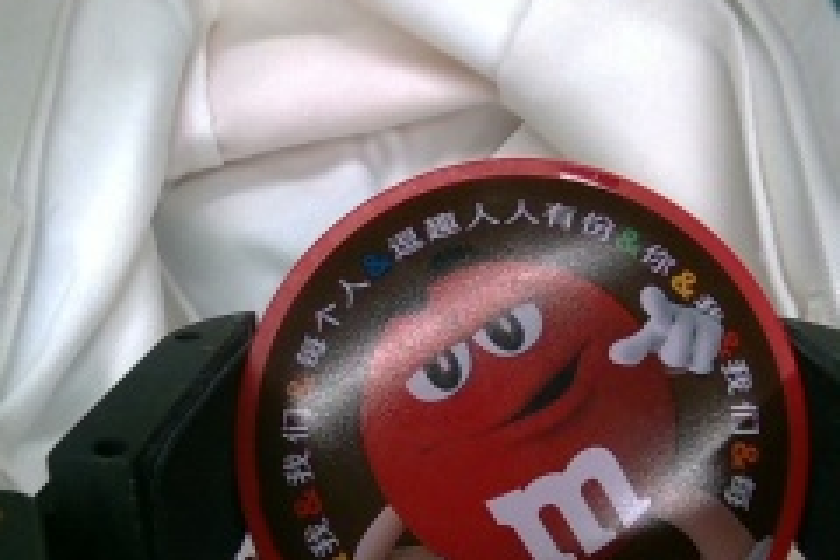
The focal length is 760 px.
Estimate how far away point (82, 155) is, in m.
0.20
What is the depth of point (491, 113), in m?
0.24
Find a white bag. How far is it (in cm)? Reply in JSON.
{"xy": [190, 96], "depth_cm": 22.5}
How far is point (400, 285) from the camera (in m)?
0.08
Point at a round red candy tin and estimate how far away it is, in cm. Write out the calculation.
Position in the image: (519, 446)
Edges: (239, 442), (803, 442)
Size in pixels = 803 - 239 = 564 px
Physical size ≈ 6.0 cm
Distance = focal length × physical size / size in pixels = 760 × 6.0 / 564 = 8.1 cm
